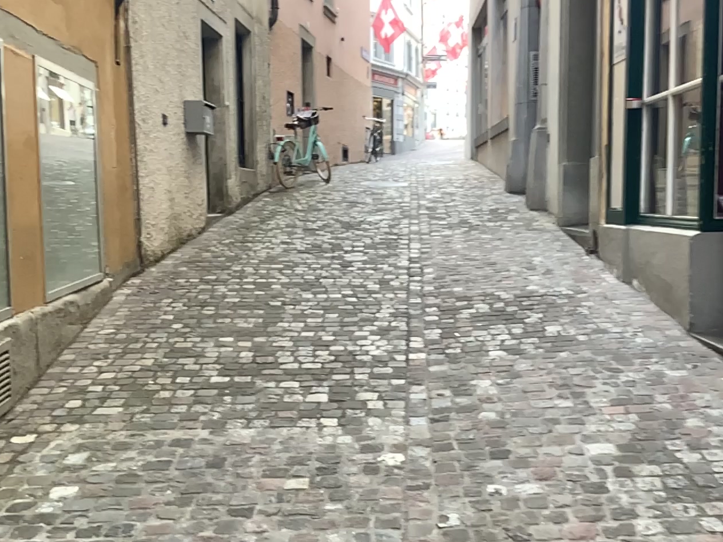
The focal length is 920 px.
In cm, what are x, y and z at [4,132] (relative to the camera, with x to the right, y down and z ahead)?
(-161, -62, 419)

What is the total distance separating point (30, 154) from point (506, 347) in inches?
100

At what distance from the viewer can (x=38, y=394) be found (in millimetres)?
4285

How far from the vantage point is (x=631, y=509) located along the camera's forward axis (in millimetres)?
2880

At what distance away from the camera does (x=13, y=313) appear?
4.16 meters

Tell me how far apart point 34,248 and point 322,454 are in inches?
75.8

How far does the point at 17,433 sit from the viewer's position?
12.5 feet

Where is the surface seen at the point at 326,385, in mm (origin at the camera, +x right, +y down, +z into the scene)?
(-161, 531, 4241)

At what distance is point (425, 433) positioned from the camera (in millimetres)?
3639

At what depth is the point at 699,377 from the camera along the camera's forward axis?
4070mm

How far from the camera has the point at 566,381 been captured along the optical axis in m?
4.15

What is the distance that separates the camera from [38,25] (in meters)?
4.68

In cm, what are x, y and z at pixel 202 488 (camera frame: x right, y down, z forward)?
(-56, 76, 322)

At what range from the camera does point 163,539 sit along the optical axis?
2876 mm
